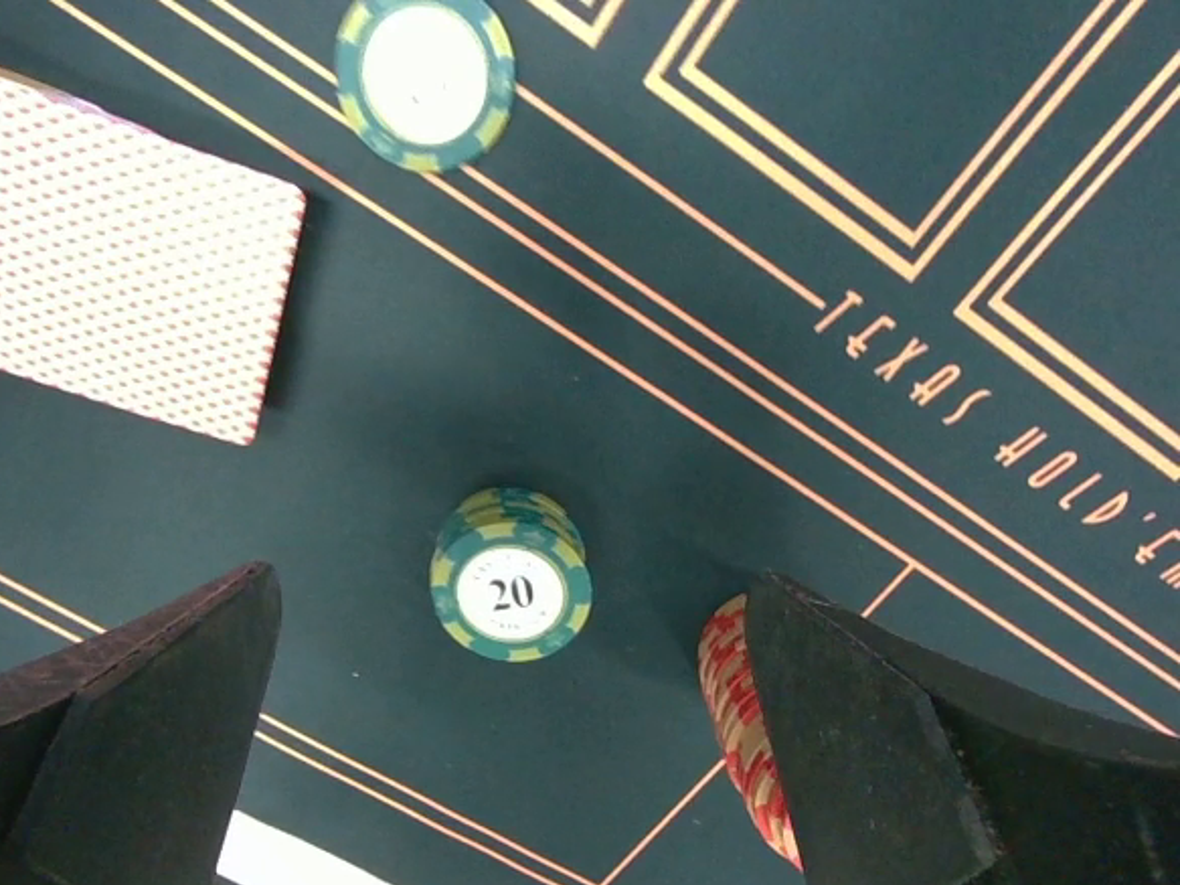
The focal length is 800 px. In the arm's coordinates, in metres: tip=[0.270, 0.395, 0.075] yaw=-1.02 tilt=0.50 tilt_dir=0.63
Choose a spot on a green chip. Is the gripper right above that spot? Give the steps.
Green chip: pixel (422, 65)
Where the gripper would land: (527, 463)
Offset right in the image ≈ -0.023 m
Offset up in the image ≈ 0.094 m
Image right, in the arm's axes = (cos(yaw), sin(yaw)) = (cos(-1.02), sin(-1.02)) = (0.523, -0.852)
Image up, in the arm's axes = (-sin(yaw), cos(yaw)) = (0.852, 0.523)
Move = offset right × image right + offset up × image up = -0.023 × (0.523, -0.852) + 0.094 × (0.852, 0.523) = (0.068, 0.069) m
New position = tip + move = (0.270, 0.395) + (0.068, 0.069) = (0.338, 0.464) m
Length of the move = √(0.068² + 0.069²) = 0.097 m
Lined up (within 0.02 m)? 0.097 ≥ 0.02, so no
